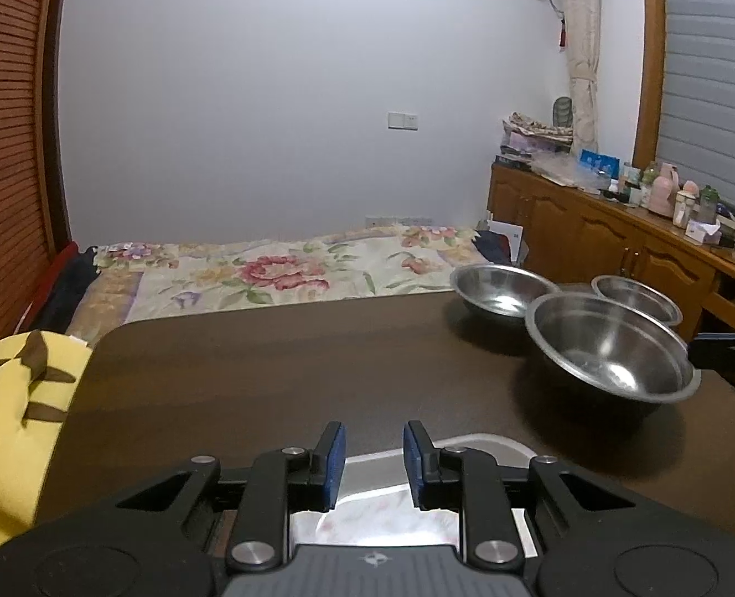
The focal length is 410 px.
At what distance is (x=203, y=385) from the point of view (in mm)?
327

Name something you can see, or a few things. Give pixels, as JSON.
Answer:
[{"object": "white rectangular floral plates", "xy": [477, 441]}]

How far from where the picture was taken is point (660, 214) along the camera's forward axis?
1.495m

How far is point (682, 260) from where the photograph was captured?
3.819ft

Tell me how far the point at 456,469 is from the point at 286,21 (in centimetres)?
225.1

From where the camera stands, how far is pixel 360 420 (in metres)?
0.301

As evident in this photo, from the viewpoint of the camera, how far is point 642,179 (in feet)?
5.272

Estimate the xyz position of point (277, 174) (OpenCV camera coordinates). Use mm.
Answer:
(-479, -667, 2098)

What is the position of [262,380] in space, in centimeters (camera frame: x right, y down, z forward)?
(-9.0, 6.9, 33.9)

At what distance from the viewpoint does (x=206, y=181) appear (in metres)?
2.000

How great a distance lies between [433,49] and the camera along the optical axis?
1985mm

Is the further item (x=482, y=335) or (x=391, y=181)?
(x=391, y=181)

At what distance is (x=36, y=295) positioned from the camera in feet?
2.759

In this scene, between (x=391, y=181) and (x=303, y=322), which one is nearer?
(x=303, y=322)

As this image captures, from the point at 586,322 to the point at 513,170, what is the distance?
202.3 centimetres

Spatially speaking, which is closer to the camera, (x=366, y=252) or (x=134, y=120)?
(x=366, y=252)

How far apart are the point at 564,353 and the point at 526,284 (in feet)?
0.427

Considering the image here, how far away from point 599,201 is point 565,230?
262 mm
